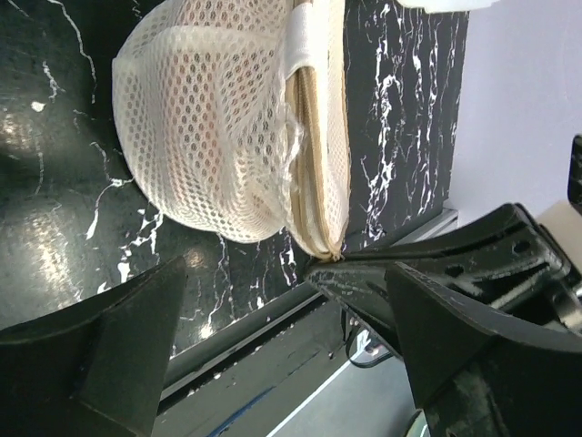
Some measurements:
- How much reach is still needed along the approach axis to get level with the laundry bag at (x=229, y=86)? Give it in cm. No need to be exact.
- approximately 7 centimetres
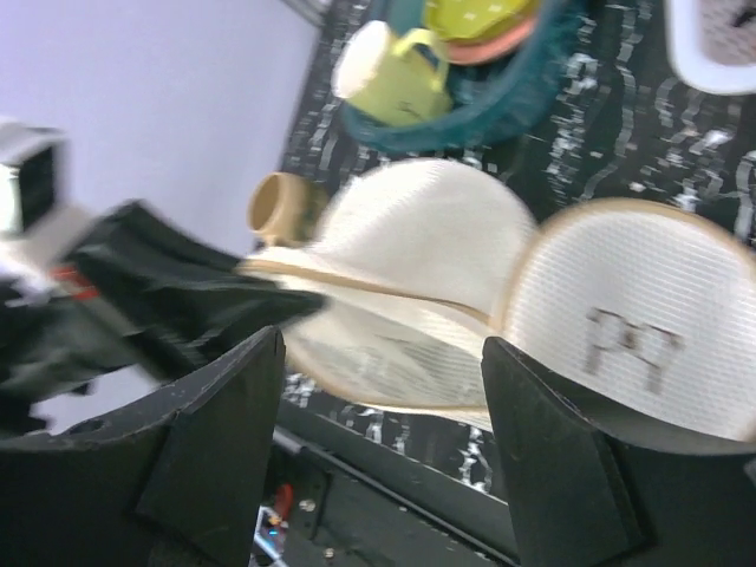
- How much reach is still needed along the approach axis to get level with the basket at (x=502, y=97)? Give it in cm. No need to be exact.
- approximately 26 centimetres
